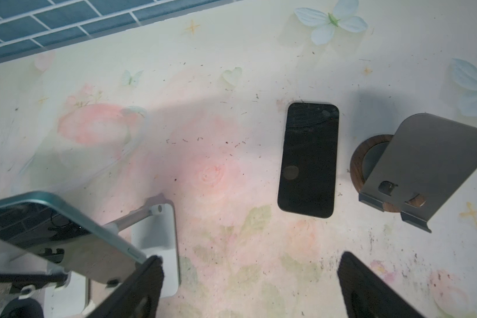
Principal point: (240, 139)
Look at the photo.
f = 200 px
- Camera-frame coordinates of the phone (x right, y down, z forward), in cm?
= (8.3, 1.2, 27.2)
